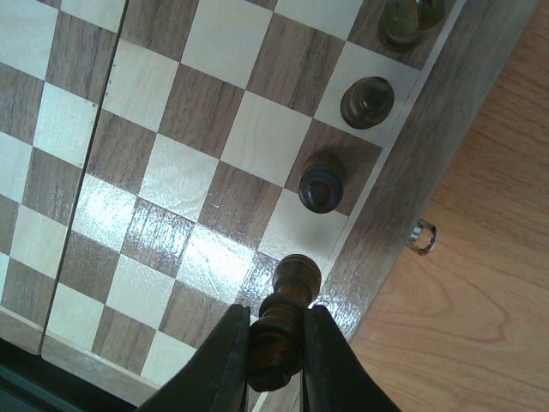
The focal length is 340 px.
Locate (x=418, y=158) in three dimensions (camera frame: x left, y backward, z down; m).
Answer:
(-0.056, -0.130, -0.018)

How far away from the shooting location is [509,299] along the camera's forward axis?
0.159 m

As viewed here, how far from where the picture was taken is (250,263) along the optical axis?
0.151 m

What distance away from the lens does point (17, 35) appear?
14.6 cm

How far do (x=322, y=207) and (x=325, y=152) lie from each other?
0.048 m

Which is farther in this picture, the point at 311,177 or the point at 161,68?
the point at 161,68

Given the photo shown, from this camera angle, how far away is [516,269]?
0.156 m

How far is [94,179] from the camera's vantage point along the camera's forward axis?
15.4 centimetres

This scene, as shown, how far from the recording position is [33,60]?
147 mm

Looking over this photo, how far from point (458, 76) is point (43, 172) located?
18.3 centimetres

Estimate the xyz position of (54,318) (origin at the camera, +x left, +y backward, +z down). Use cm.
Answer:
(11.7, -17.6, 5.9)

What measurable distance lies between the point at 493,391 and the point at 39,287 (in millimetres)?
240

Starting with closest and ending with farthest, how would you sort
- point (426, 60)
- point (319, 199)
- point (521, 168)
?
point (319, 199) → point (426, 60) → point (521, 168)

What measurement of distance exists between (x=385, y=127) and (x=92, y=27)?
12.8cm

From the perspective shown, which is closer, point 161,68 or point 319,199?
point 319,199

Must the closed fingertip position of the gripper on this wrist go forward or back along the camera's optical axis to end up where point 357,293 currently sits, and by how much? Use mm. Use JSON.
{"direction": "forward", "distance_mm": 51}

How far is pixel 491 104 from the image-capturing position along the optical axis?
143 mm

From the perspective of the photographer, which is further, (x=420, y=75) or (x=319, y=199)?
(x=420, y=75)

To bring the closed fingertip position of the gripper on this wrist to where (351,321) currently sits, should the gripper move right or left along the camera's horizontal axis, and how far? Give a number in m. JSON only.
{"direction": "right", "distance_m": 0.033}

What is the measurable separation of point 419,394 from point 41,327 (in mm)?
205

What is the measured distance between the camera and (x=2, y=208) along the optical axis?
16.6 cm

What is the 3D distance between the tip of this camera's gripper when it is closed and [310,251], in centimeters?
5.4

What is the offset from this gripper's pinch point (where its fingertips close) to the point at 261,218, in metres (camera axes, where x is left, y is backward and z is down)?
(0.007, -0.050, -0.028)

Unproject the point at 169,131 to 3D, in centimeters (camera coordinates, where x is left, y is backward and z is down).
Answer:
(4.5, -14.4, -3.2)

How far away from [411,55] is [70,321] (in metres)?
0.202

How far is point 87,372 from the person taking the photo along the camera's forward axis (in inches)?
7.08

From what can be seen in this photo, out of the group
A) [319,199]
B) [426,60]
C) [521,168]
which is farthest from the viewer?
[521,168]
